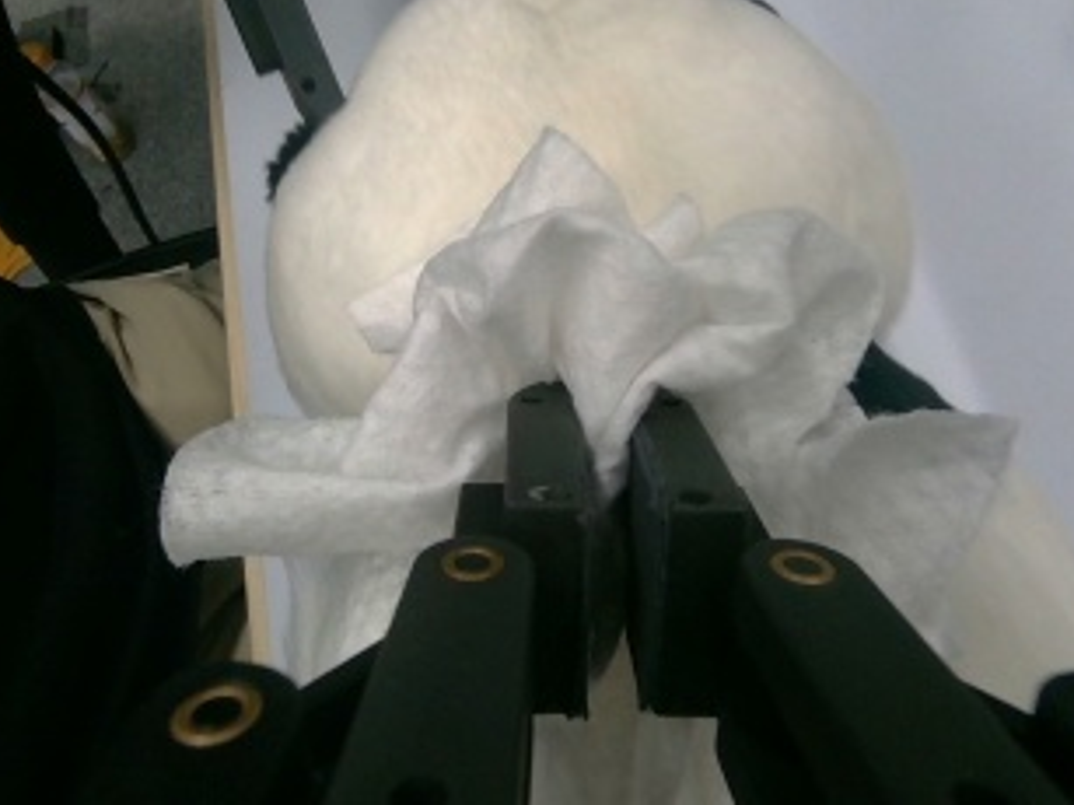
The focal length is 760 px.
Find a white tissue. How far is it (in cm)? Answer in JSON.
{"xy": [725, 316], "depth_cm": 10.4}
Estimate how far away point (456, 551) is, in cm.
7.1
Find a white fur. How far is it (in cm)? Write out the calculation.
Location: (627, 57)
Edge pixels: (273, 215), (869, 109)
Size in the image = sqrt((869 - 273)**2 + (215 - 109)**2) = 605 px
Physical size ~ 12.9 cm
Distance = focal length * physical size / size in the image = 760 * 12.9 / 605 = 16.2 cm
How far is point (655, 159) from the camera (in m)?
0.151
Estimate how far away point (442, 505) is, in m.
0.097
